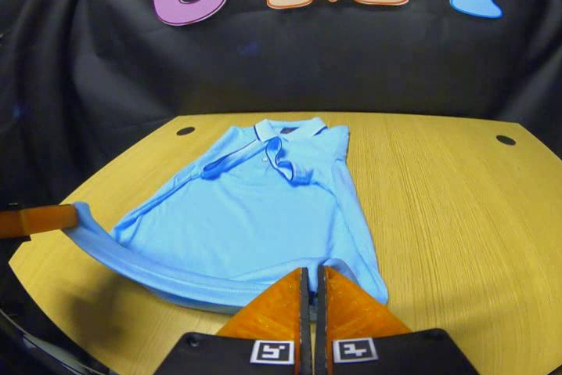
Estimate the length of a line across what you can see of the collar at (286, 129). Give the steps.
Real size: about 16.3 cm
Opposite edges: (255, 131), (324, 127)
Size in pixels = sqrt((324 - 255)^2 + (131 - 127)^2) = 69 px
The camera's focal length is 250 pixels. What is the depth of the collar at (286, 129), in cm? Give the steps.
Depth = focal length * real size / size in pixels = 250 * 16.3 / 69 = 59.1 cm
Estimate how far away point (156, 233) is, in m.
0.294
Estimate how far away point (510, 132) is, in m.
0.525
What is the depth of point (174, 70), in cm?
62.5
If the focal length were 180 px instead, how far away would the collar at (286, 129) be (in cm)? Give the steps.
Depth = focal length * real size / size in pixels = 180 * 16.3 / 69 = 42.5 cm
